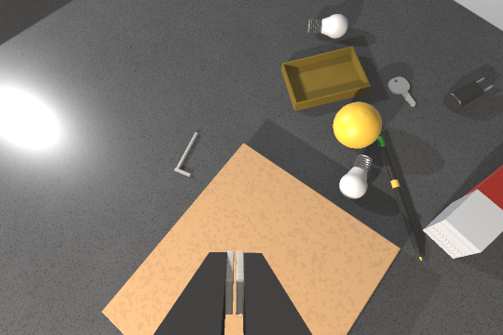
**Question:** how to center the jaws on the tray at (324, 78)? left or right, up or down, how much
(A) right 11.0 cm, then up 5.3 cm
(B) left 11.0 cm, then down 5.3 cm
(C) right 11.0 cm, then down 5.3 cm
(D) left 11.0 cm, then up 5.3 cm
**Answer:** (A) right 11.0 cm, then up 5.3 cm

**Question:** The bulb at (356, 178) sideways from the fingers: how far?
(A) left 12.3 cm
(B) right 12.3 cm
**Answer:** (B) right 12.3 cm

**Question:** Tell me whether the block at (468, 225) is left or right of the end effector.
(A) right
(B) left
**Answer:** (A) right

**Question:** Where do I need to move, side to side and up and down, to be pointing at the ball?
(A) right 12.4 cm, then up 1.0 cm
(B) left 12.4 cm, then up 1.0 cm
**Answer:** (A) right 12.4 cm, then up 1.0 cm

**Question:** How far forward must the end effector still travel before its fingertips come level with the bulb at (356, 178)?
(A) 54.4 cm
(B) 34.9 cm
(C) 14.3 cm
(D) 22.3 cm
**Answer:** (D) 22.3 cm

**Question:** In this image, is the key at (401, 88) less than 20 cm from the tips of the fingers?
(A) Yes
(B) No
**Answer:** (B) No

**Question:** How close are the fingertips to the hex key at (184, 155), distance-wise?
(A) 29.3 cm
(B) 51.1 cm
**Answer:** (A) 29.3 cm

**Question:** How far to the side of the end effector does the box at (273, 225) lie?
(A) right 3.6 cm
(B) left 3.6 cm
**Answer:** (A) right 3.6 cm

